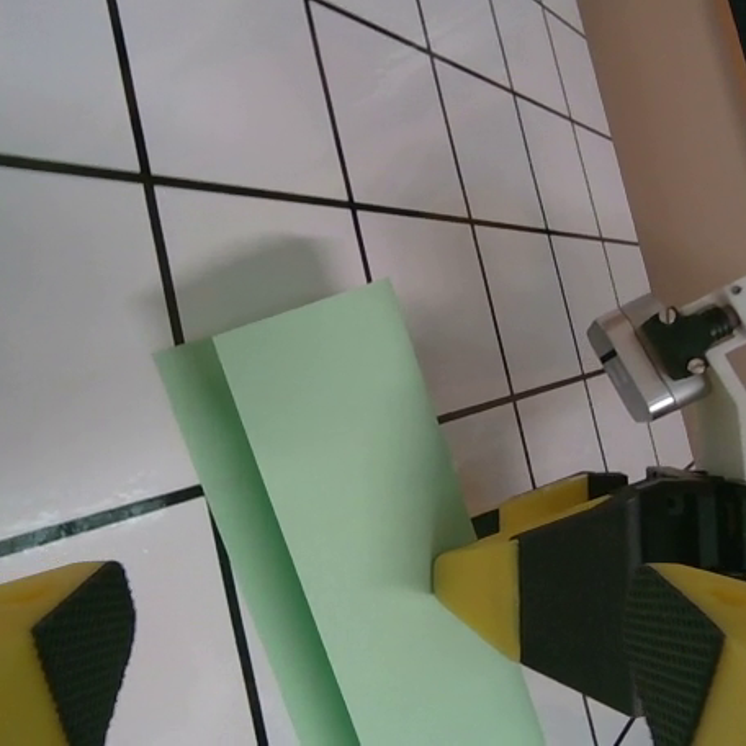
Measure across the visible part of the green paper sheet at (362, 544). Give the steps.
True span ≈ 8.0 cm
Endpoints: (241, 585), (463, 510)
Span in pixels = √((463 − 241)² + (585 − 510)²) = 234 px
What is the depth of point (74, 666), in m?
0.08
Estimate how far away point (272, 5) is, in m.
0.27
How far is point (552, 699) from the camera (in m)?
0.32
